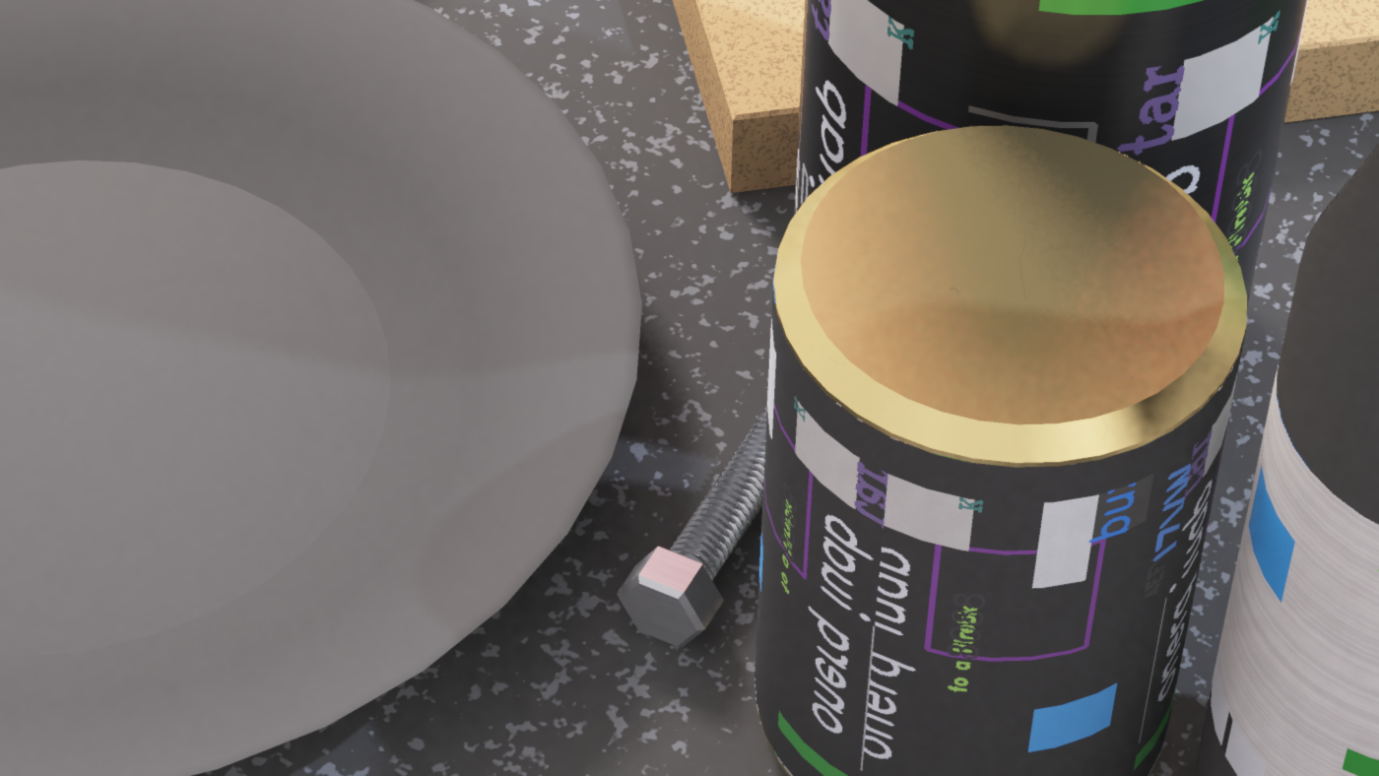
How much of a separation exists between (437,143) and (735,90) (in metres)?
0.061

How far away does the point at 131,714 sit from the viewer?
0.579 meters

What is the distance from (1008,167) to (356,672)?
0.143 meters

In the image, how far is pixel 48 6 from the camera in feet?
2.297

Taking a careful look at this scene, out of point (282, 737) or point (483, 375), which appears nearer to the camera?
point (282, 737)

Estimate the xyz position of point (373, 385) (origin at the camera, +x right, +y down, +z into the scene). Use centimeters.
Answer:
(-6.1, 0.0, 64.7)

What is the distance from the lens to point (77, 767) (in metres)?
0.562

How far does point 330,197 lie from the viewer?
0.679m

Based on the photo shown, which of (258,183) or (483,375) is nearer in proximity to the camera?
(483,375)

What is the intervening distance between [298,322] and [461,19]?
3.95 inches

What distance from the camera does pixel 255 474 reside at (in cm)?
63.1

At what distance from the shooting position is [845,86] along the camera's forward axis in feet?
1.905

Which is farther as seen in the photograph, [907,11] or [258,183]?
[258,183]

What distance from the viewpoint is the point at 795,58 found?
2.254 feet

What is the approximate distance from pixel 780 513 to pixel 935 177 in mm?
60

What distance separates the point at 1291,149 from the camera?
2.305 ft

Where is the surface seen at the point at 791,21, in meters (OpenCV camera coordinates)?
(0.021, -0.076, 0.695)
